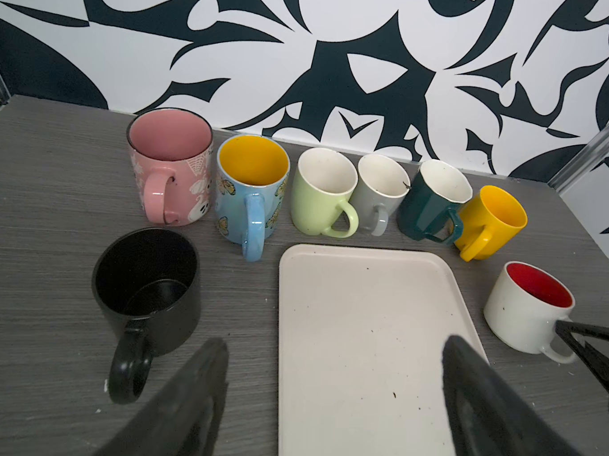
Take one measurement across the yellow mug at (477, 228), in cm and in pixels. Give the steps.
Real size ≈ 12.1 cm
Edge pixels: (457, 247), (514, 197)
Size in the image = √((514 - 457)² + (247 - 197)²) = 76 px
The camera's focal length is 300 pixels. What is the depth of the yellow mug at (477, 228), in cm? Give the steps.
Depth = focal length × real size / size in the image = 300 × 12.1 / 76 = 47.8 cm
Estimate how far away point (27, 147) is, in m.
0.406
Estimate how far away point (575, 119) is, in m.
0.683
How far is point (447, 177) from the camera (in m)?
0.483
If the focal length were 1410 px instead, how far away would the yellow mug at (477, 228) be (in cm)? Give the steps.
Depth = focal length × real size / size in the image = 1410 × 12.1 / 76 = 224.5 cm
